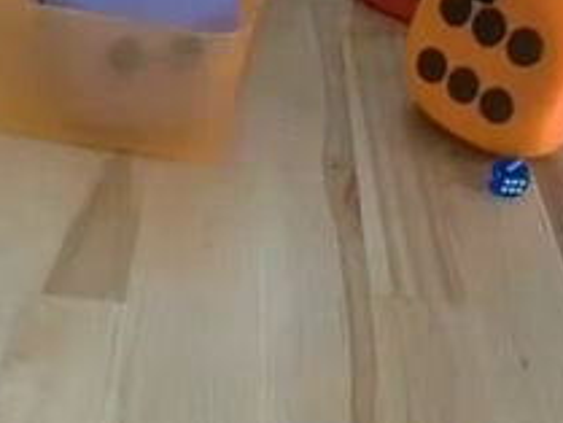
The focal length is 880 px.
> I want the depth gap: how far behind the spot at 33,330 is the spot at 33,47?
Approximately 5.5 cm.
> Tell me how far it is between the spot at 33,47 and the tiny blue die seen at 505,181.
Approximately 21.6 cm.
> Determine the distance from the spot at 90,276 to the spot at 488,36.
Approximately 20.3 cm.
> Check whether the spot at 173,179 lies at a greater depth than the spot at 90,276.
Yes.
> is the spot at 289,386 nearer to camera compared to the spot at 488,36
Yes.
